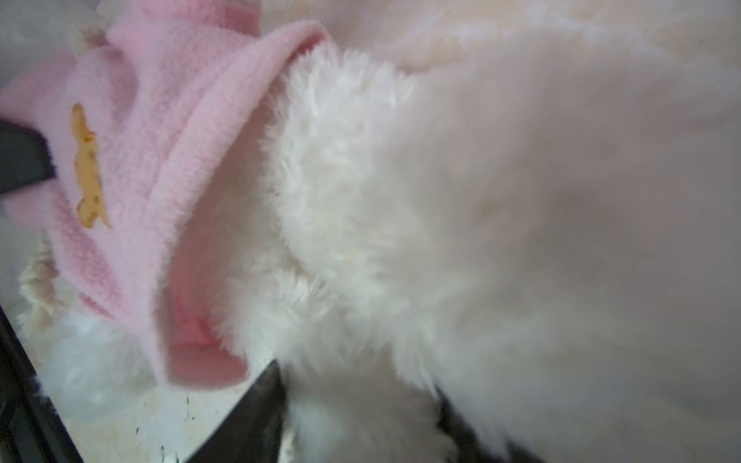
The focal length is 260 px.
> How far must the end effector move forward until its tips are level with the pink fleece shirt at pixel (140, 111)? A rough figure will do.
Approx. 21 mm.
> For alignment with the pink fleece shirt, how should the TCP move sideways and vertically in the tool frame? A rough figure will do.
64 mm to the left and 80 mm up, then it's aligned.
